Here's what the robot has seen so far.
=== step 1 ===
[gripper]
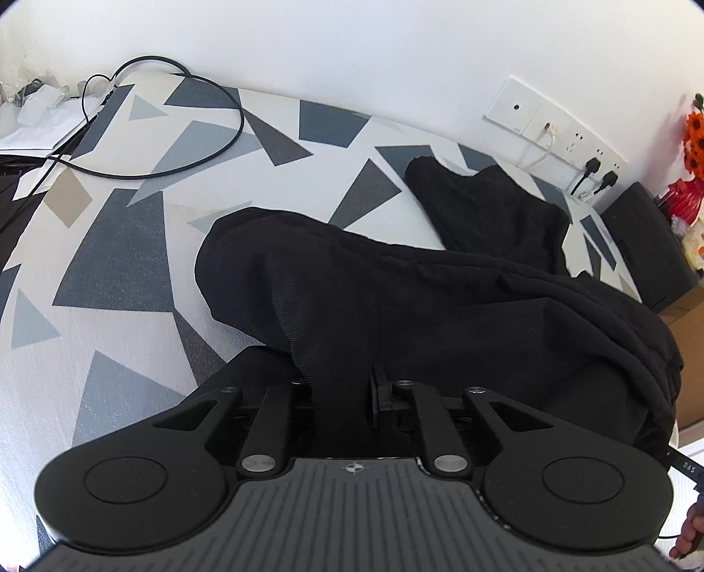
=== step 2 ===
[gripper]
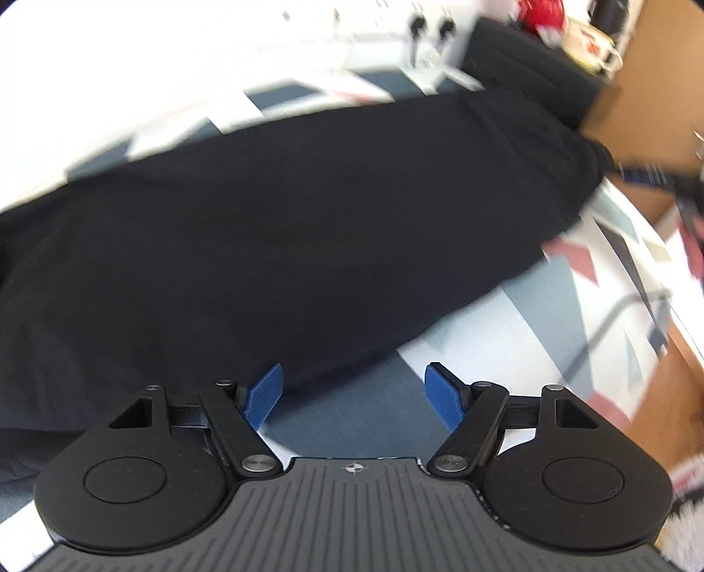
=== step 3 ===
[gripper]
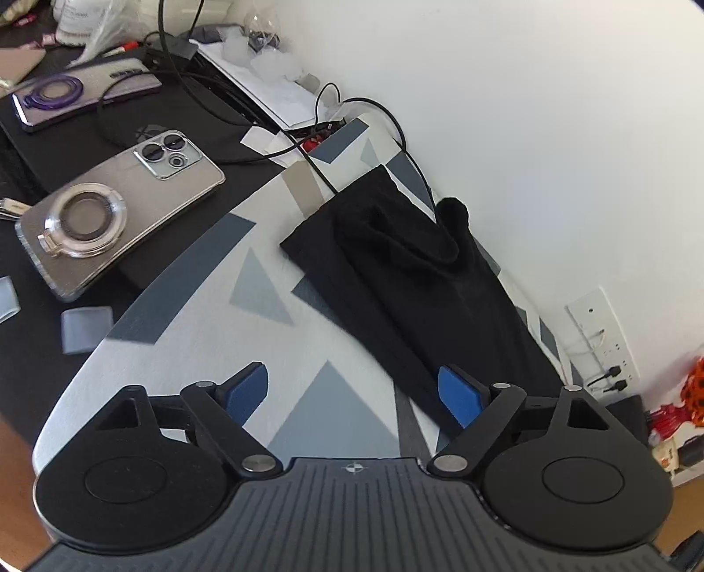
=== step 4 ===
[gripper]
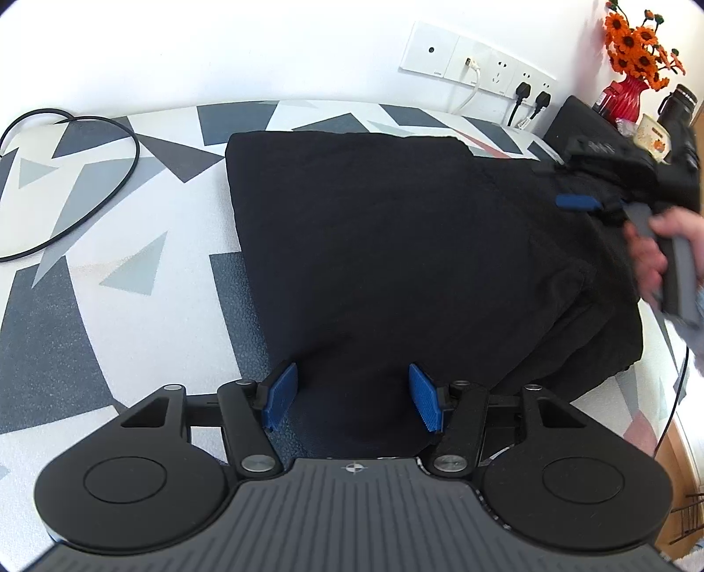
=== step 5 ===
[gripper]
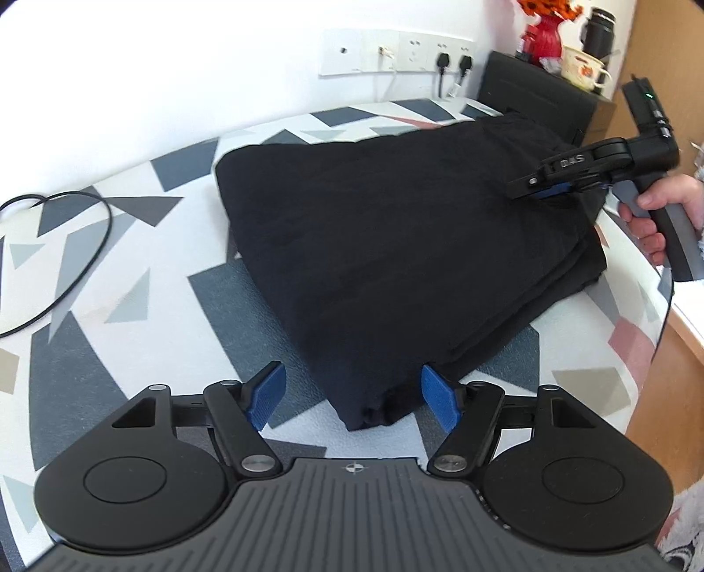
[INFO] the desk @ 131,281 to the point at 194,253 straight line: 6.4 cm
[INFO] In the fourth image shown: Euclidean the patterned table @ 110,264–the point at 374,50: 42.9 cm
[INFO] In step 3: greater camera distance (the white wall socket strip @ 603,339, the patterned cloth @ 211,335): the white wall socket strip
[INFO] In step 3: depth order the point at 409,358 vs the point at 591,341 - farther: the point at 591,341
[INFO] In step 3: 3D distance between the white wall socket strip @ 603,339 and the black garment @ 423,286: 61.9 cm
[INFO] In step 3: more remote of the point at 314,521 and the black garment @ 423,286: the black garment @ 423,286
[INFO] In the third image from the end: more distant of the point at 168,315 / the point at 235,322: the point at 235,322
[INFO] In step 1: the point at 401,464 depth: 6.1 cm
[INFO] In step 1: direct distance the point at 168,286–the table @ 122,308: 4.1 cm
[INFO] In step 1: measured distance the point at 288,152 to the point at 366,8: 23.7 cm
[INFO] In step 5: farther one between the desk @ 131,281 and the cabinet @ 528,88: the cabinet
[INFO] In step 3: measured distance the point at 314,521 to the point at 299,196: 31.1 cm
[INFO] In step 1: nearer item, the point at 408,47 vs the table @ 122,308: the table @ 122,308
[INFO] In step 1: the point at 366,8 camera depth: 31.7 cm
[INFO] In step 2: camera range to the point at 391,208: 27.8 cm
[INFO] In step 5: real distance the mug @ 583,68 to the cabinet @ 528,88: 14.9 cm
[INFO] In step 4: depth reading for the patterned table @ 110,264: 18.6 cm
